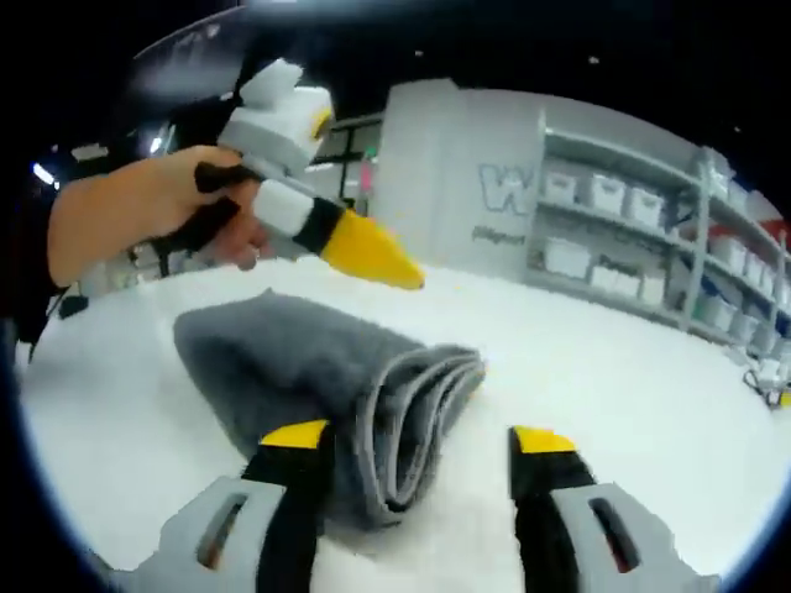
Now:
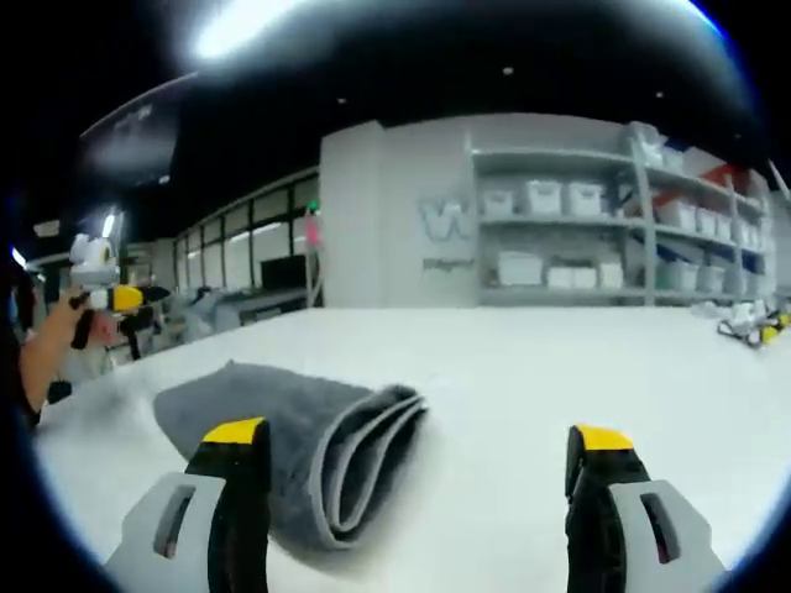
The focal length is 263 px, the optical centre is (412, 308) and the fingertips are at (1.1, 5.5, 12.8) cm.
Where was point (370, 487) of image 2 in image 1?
[423, 450]
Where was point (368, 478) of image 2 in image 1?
[421, 440]
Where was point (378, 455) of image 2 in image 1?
[430, 414]
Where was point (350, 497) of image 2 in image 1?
[404, 461]
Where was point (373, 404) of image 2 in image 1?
[426, 361]
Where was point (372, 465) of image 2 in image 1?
[424, 425]
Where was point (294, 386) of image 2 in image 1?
[341, 327]
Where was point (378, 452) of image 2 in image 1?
[429, 412]
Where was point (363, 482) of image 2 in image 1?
[416, 444]
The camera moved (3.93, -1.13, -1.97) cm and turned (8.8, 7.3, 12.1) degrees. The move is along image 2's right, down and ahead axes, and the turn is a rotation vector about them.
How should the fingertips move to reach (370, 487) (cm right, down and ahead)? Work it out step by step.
Same point in image 1: (423, 450)
Lens distortion: too large to triangulate
Depth ≈ 14.2 cm
Right of the camera ≈ -2.8 cm
Down from the camera ≈ 11.8 cm
Offset = (right, down, depth) - fingertips = (-2.8, 11.8, 14.2) - (1.1, 5.5, 12.8) = (-3.9, 6.3, 1.4) cm
Would the fingertips close on that exact spot? no
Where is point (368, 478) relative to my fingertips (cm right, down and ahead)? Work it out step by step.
Same point in image 1: (421, 440)
Lens distortion: too large to triangulate
Depth ≈ 14.8 cm
Right of the camera ≈ -2.9 cm
Down from the camera ≈ 11.4 cm
Offset = (right, down, depth) - fingertips = (-2.9, 11.4, 14.8) - (1.1, 5.5, 12.8) = (-4.0, 5.9, 2.0) cm
Would the fingertips close on that exact spot? no
